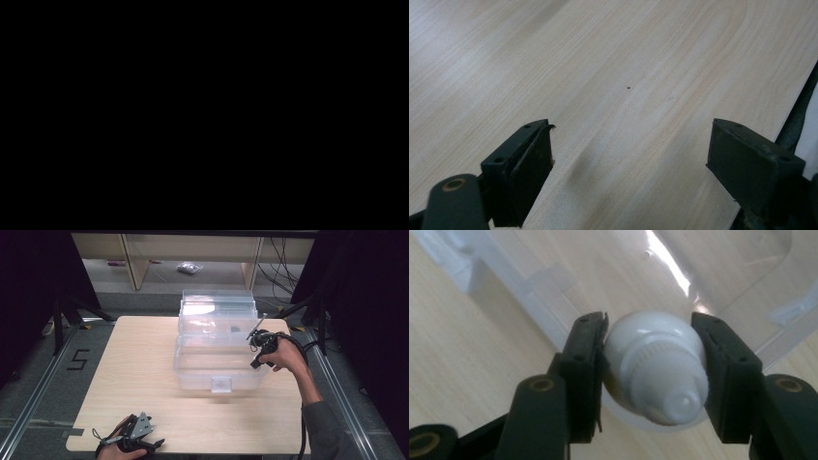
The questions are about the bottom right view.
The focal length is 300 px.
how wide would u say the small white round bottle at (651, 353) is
2.6 centimetres

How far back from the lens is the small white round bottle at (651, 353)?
7.6 centimetres

